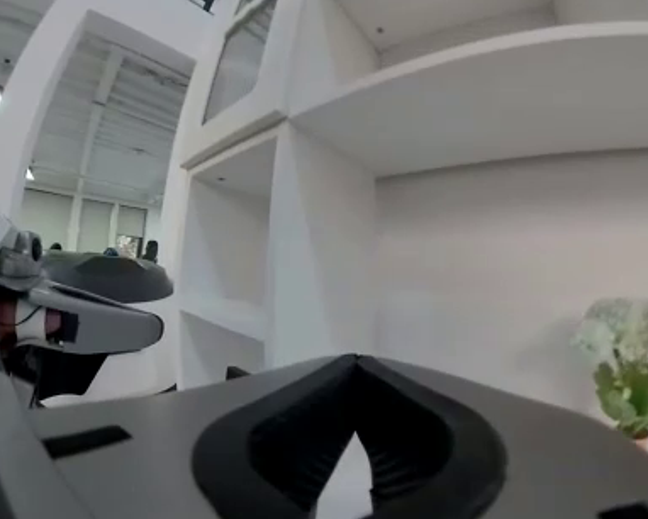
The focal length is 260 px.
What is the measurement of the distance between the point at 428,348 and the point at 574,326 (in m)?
0.235

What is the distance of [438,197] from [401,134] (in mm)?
156

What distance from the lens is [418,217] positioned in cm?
42.8

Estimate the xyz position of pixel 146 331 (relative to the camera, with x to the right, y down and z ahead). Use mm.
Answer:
(-130, 54, 171)

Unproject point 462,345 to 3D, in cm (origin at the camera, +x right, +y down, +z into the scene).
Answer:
(22.0, 14.4, 37.2)

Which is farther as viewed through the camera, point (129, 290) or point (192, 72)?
point (192, 72)

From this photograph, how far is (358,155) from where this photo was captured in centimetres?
37.4

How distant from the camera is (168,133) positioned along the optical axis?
2591mm

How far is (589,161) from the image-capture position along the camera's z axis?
245mm

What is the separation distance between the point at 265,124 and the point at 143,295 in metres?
0.675

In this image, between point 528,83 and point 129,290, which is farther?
point 129,290

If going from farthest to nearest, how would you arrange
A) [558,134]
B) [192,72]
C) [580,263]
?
[192,72]
[580,263]
[558,134]

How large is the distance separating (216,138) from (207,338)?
36.1 cm

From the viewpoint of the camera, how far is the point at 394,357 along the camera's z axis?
44.7 centimetres

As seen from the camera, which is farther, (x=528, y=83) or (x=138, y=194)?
(x=138, y=194)

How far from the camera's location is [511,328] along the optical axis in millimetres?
324

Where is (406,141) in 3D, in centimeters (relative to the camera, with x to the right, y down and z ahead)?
(11.0, -16.1, 31.5)

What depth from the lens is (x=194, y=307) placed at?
0.414 m

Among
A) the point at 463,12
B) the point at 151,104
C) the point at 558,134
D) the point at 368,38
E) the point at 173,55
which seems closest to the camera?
the point at 558,134

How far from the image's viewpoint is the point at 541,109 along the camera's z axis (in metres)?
0.187

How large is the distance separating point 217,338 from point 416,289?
0.393 metres

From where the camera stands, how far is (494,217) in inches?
13.57

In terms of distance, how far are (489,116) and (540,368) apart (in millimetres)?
366
